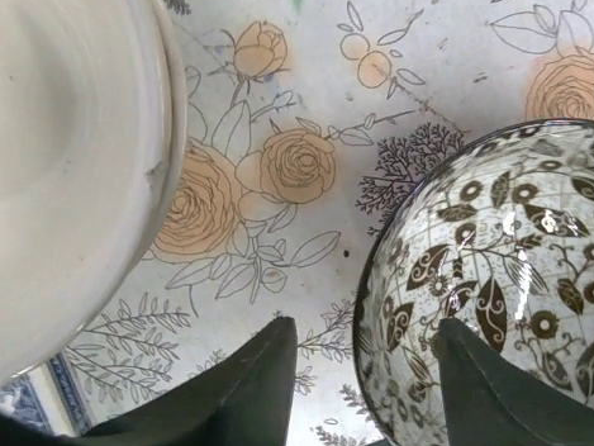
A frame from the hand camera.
### gap between jaw tips and the white bowl at (6, 124)?
1. 0.109 meters 2. 0.070 meters
1.

### After a 0.03 meters push forward along its pointing axis, is the end effector still shy of the patterned bowl at (547, 242)?
1. No 2. Yes
2.

### How far left or right of the fingertips is the patterned bowl at (547, 242)?
1. left: 0.065 meters 2. right: 0.065 meters
2.

